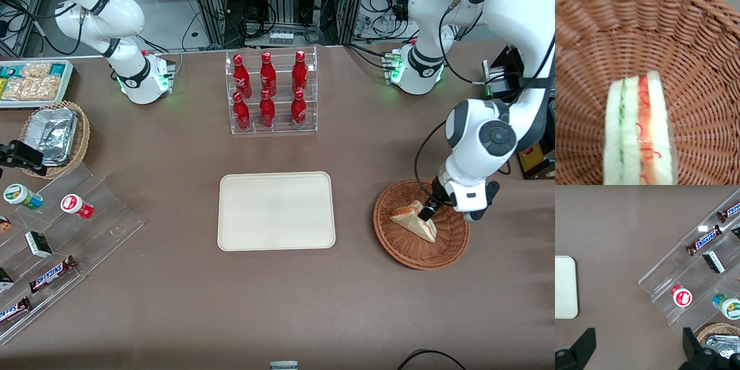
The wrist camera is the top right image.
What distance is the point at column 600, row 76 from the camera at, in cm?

Roughly 27.7 cm.

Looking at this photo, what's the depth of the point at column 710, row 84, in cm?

Roughly 28.4 cm.

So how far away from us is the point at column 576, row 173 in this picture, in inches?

Roughly 10.8 in.

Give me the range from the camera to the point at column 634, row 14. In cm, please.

Roughly 26.6 cm.

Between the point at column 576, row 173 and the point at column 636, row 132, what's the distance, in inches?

Roughly 4.3 in.

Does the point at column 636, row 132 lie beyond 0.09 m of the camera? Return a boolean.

True

